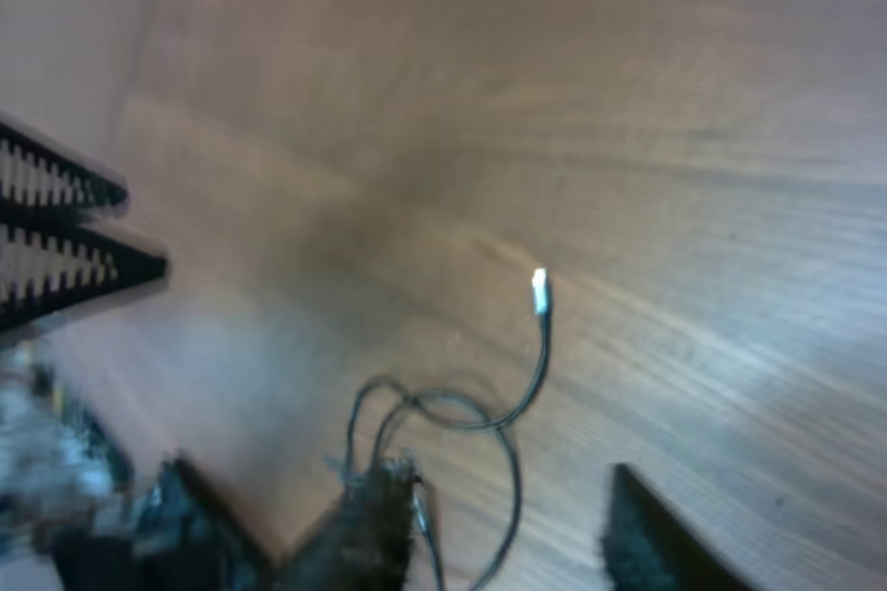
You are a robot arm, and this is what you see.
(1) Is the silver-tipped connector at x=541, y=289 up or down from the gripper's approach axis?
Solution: down
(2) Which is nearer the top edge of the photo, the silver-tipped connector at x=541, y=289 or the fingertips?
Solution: the silver-tipped connector at x=541, y=289
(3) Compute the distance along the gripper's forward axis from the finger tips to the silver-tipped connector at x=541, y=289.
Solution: about 29 cm
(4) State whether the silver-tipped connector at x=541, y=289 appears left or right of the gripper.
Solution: right
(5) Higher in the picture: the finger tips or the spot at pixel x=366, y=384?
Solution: the spot at pixel x=366, y=384
